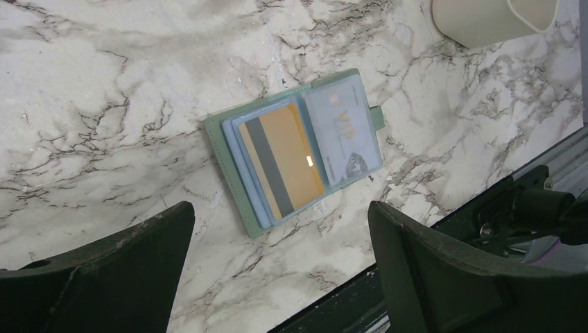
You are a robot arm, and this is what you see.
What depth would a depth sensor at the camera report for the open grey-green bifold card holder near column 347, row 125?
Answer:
~27.4 centimetres
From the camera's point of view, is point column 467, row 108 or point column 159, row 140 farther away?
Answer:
point column 467, row 108
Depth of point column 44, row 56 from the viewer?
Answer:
~18.0 centimetres
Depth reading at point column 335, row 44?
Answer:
~27.9 centimetres
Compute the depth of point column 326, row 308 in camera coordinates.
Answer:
~30.4 centimetres
